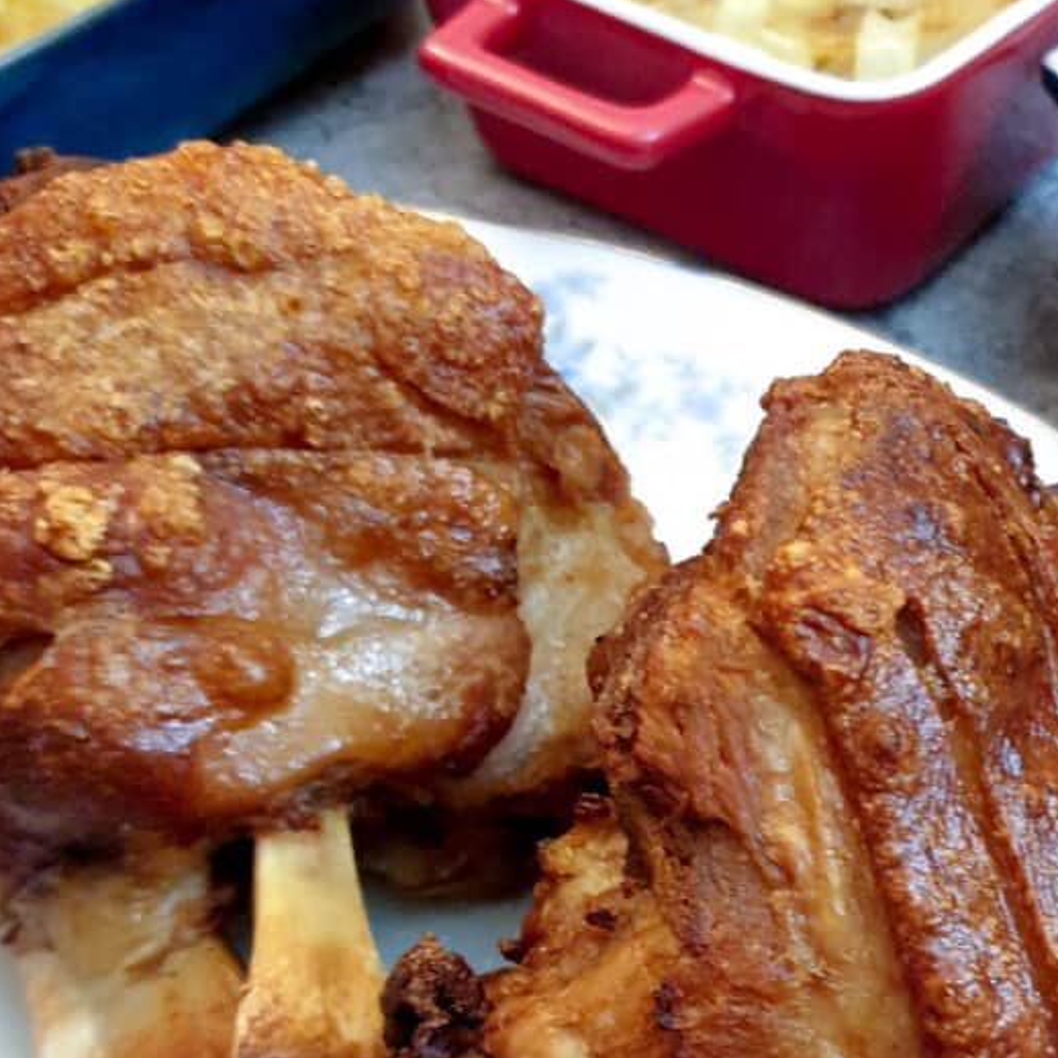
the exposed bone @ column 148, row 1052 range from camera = 380 mm
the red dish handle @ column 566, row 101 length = 52 mm
